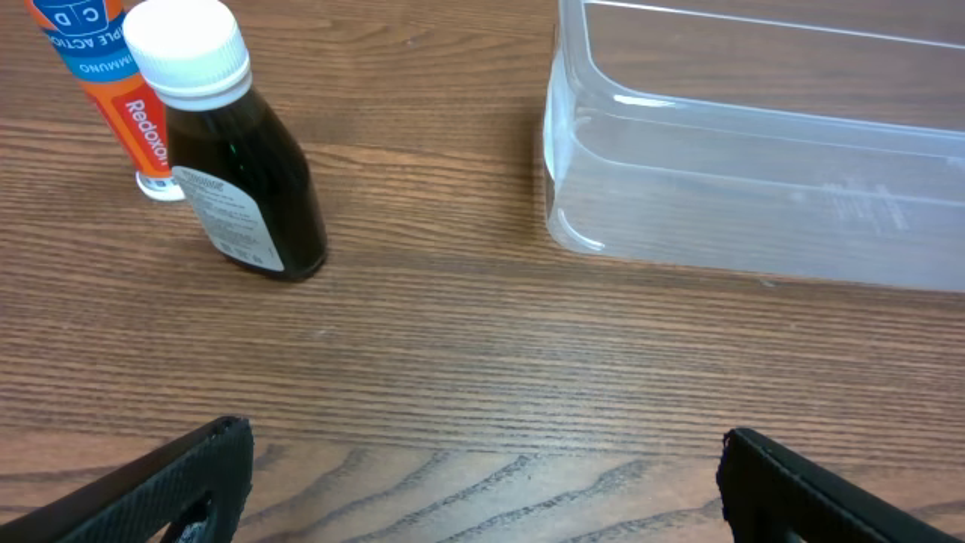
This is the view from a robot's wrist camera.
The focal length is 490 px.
my fingertips and the white cap at (x=183, y=35), less than 6.3 centimetres apart? Write 1 for yes and 0 for no. -> 0
Estimate the vertical offset, in the gripper frame, from the end-effector axis to the bottle at (x=238, y=165). Roughly is fine. Don't use digits. -> Up three centimetres
Could you work out how far sideways the hand has to go to line up with the bottle at (x=238, y=165)? Roughly is fine. Don't use digits. -> Left eight centimetres
Estimate how far from the lens the bottle at (x=238, y=165) is. Roughly is fine. Don't use digits. -> Sixteen centimetres
